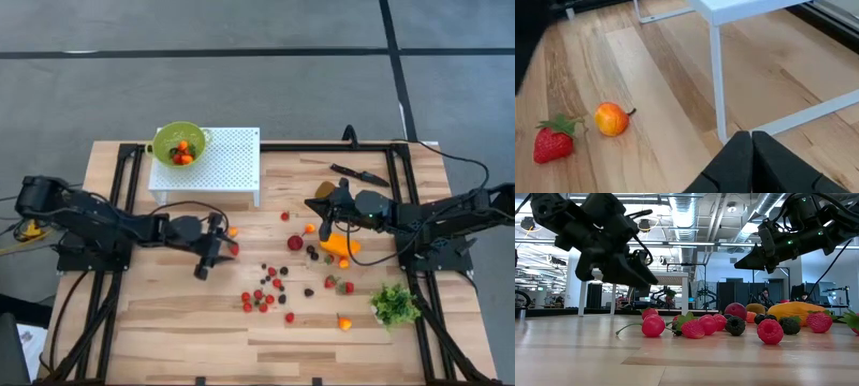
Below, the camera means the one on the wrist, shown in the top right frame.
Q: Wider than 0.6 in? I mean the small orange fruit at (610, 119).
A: Yes.
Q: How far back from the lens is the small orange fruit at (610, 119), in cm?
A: The camera is 32.5 cm from the small orange fruit at (610, 119).
